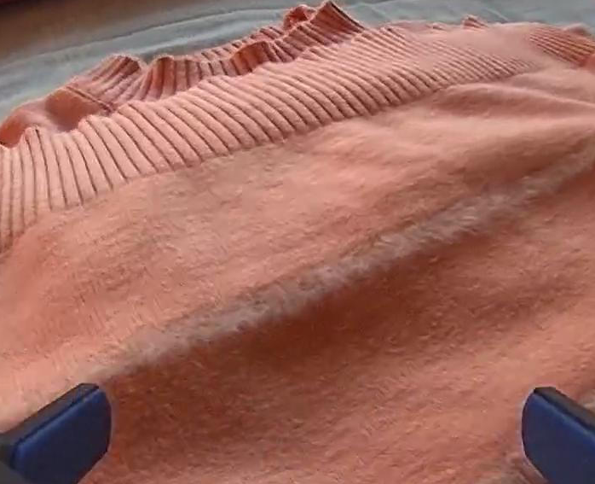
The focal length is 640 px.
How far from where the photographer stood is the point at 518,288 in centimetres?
21.4

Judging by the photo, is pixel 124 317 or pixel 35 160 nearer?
pixel 124 317

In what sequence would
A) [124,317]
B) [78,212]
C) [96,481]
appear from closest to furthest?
[96,481]
[124,317]
[78,212]

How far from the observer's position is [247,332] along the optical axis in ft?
0.610

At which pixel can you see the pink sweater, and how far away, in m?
(290, 230), 0.220 m

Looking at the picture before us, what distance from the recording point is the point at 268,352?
0.608 ft

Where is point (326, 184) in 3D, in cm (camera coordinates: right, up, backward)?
(1.1, 2.2, -23.9)

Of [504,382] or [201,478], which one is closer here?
[201,478]

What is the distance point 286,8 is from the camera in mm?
444

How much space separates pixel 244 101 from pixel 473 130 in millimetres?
106

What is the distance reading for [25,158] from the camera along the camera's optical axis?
0.265 metres

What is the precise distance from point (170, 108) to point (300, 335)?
0.149 meters

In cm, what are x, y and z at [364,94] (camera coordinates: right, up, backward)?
(3.2, 7.0, -29.6)

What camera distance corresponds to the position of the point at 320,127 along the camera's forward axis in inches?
10.86

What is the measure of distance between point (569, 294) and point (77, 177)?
0.195 meters

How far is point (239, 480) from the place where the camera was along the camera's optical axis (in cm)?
16.3

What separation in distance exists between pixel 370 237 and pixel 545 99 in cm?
15.1

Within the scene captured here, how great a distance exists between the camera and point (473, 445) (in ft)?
0.556
